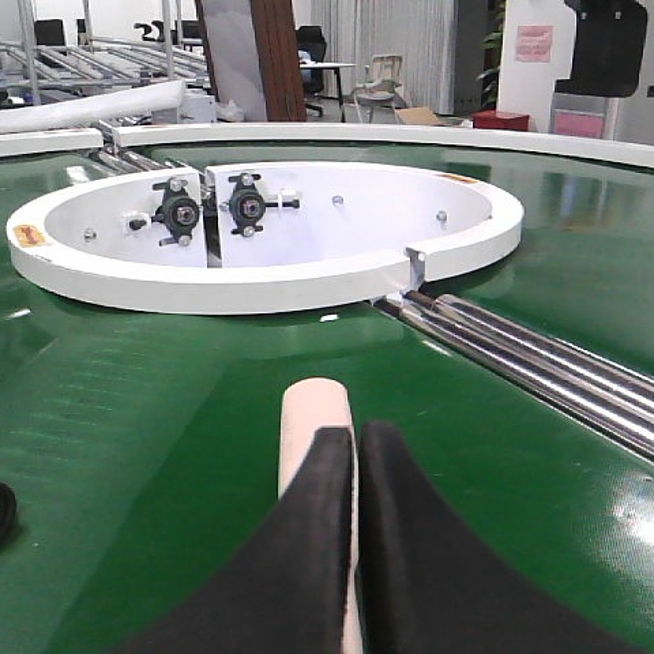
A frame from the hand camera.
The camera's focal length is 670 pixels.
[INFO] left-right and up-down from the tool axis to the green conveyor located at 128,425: 14.8 cm to the left / 16.9 cm down.
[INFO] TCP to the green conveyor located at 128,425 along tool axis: 29.8 cm.
